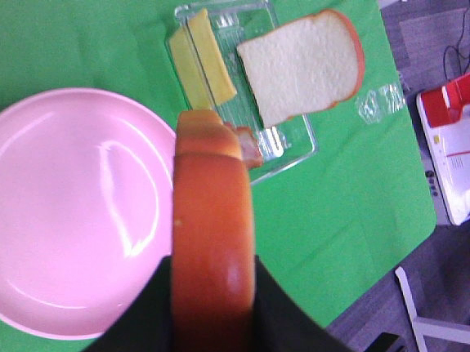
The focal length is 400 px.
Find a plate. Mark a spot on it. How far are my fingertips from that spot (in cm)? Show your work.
Where the fingertips would meet: pixel (206, 284), depth ≈ 12.1 cm
Plate: pixel (52, 212), depth ≈ 33.7 cm
Forward = object depth − fingertip depth = 33.7 − 12.1 = 21.6 cm
Right of the fingertips ≈ -12.8 cm
Down from the fingertips ≈ -0.3 cm
Distance = √(forward² + right² + down²) = √(21.6² + (-12.8)² + (-0.3)²) = 25.1 cm
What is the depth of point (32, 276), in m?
0.316
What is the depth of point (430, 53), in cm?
211.5
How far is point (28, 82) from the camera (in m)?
0.347
